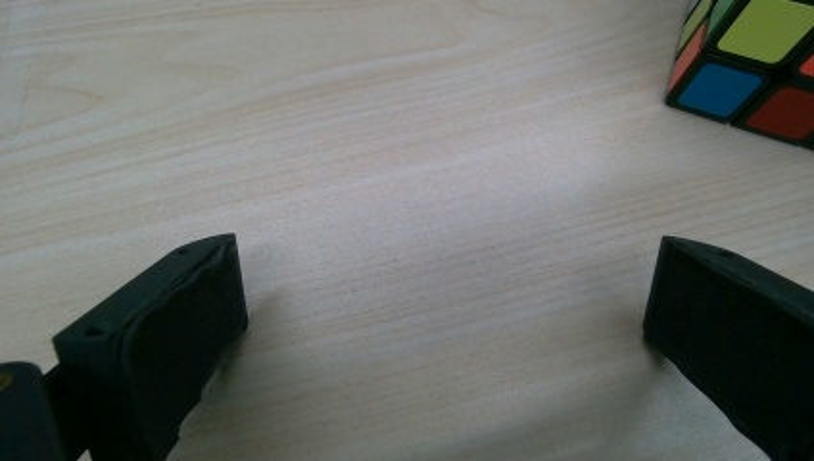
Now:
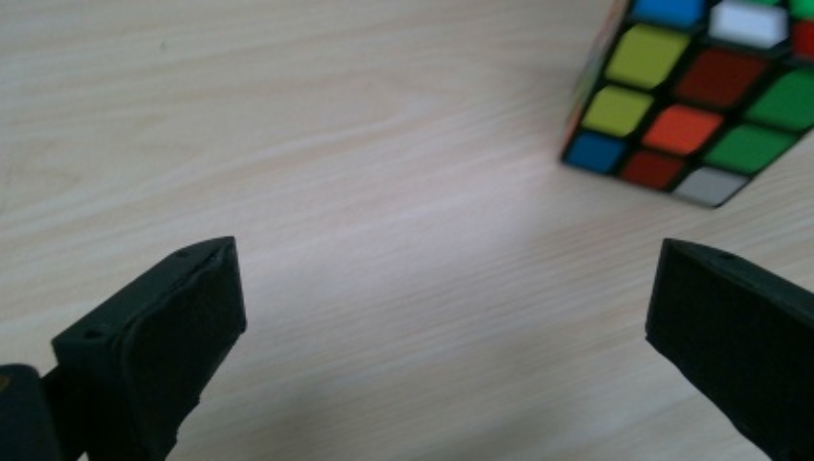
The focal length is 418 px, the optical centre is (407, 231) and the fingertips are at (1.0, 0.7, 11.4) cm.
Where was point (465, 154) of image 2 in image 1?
[550, 89]
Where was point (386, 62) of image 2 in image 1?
out of view
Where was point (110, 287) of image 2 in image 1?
[133, 220]
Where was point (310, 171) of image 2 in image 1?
[365, 100]
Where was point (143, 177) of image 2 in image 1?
[172, 99]
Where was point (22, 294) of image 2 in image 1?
[37, 223]
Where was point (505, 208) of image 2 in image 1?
[599, 154]
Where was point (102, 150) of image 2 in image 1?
[128, 68]
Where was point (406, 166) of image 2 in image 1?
[478, 99]
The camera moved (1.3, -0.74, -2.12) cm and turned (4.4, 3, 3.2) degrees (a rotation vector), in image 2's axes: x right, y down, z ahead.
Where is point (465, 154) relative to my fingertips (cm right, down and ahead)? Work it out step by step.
Same point in image 1: (550, 89)
Lens distortion: small
Without the rotation = (550, 89) rotated by (-4.4, -3, -3.2) degrees = (516, 119)
Disparity in x = 516 - 465 = 51 px
Pixels from centre = 516 - 407 = 109 px
Depth = (focal length * move right - pixels from centre * move ahead) / disparity = (418 * 1.3 - 109 * (-2.12)) / 51 = (543.4 - (-231.08)) / 51 = 774.48 / 51 = 15.2 cm
Right of the camera = (x - centre x) * depth / focal length = (465 - 407) * 15.2 / 418 = 2.1 cm
Down from the camera = (y - centre y) * depth / focal length = (154 - 231) * 15.2 / 418 = -2.8 cm
Offset = (right, down, depth) - fingertips = (2.1, -2.8, 15.2) - (1.0, 0.7, 11.4) = (1.1, -3.5, 3.8) cm
Would the fingertips close on that exact spot? no
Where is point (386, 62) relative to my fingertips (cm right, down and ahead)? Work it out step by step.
Same point in image 1: out of view, so can't triangulate
Depth ~ 17.9 cm
Right of the camera = (x - centre x) * depth / focal length = (386 - 407) * 17.9 / 418 = -0.9 cm
Down from the camera = (y - centre y) * depth / focal length = (62 - 231) * 17.9 / 418 = -7.2 cm
Offset = (right, down, depth) - fingertips = (-0.9, -7.2, 17.9) - (1.0, 0.7, 11.4) = (-1.9, -7.9, 6.5) cm
Would the fingertips close on that exact spot? no
